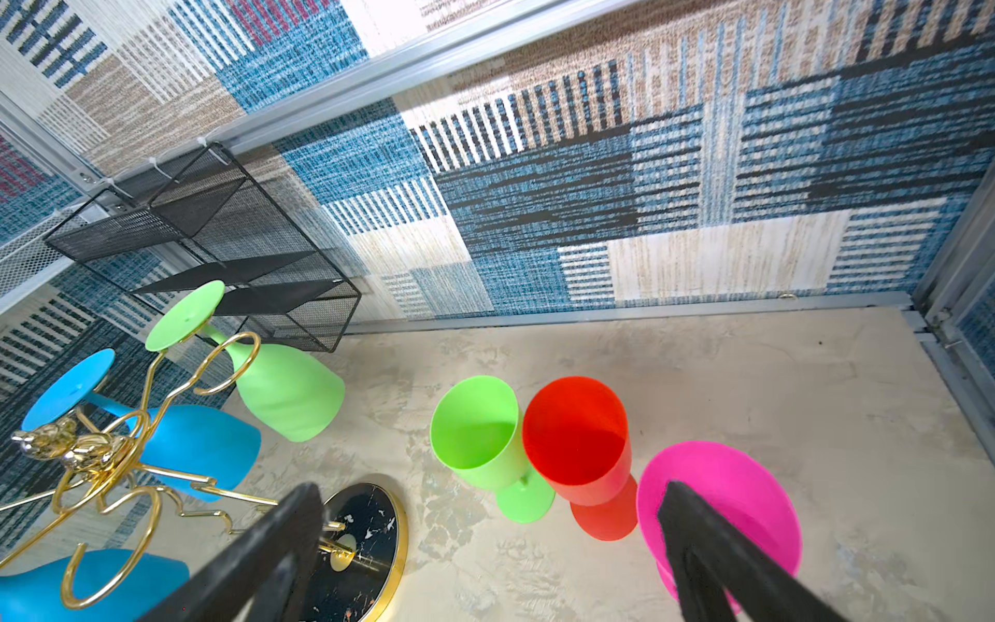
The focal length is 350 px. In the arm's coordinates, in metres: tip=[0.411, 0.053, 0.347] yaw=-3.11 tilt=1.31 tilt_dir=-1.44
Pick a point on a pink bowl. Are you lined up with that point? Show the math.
Pink bowl: pixel (730, 480)
Spot straight below the gripper: below the picture
Offset right in the picture ≈ 0.106 m
Offset up in the picture ≈ 0.063 m
Picture right, in the arm's axes = (cos(yaw), sin(yaw)) = (cos(-3.11), sin(-3.11)) = (-1.000, -0.032)
Picture up, in the arm's axes = (-sin(yaw), cos(yaw)) = (0.032, -1.000)
Move = offset right × picture right + offset up × picture up = 0.106 × (-1.000, -0.032) + 0.063 × (0.032, -1.000) = (-0.104, -0.066) m
New position = tip + move = (0.411, 0.053) + (-0.104, -0.066) = (0.307, -0.013) m
Distance to move = √((-0.104)² + (-0.066)²) = 0.123 m
Lined up (within 0.02 m)? 0.123 ≥ 0.02, so no
